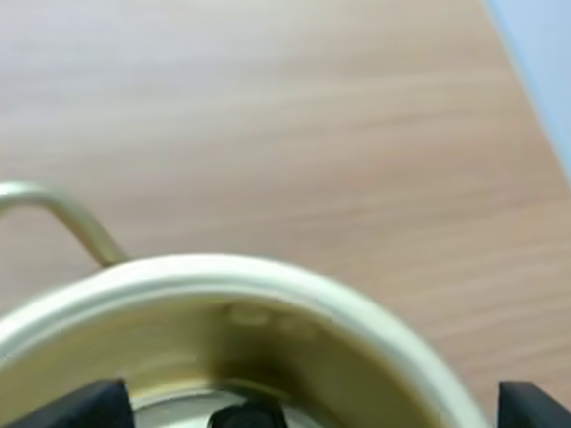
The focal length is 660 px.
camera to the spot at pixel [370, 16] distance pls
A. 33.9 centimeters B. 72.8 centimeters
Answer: A. 33.9 centimeters
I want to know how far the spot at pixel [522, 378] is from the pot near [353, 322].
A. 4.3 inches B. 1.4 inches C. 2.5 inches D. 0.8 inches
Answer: A. 4.3 inches
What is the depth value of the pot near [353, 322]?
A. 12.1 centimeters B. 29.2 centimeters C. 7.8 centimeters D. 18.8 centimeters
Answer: D. 18.8 centimeters
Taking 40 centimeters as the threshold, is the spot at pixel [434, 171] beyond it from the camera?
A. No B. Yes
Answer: A. No
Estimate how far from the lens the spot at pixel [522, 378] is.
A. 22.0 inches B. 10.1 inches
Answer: B. 10.1 inches
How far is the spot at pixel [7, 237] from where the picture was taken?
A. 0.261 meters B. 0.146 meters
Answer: A. 0.261 meters
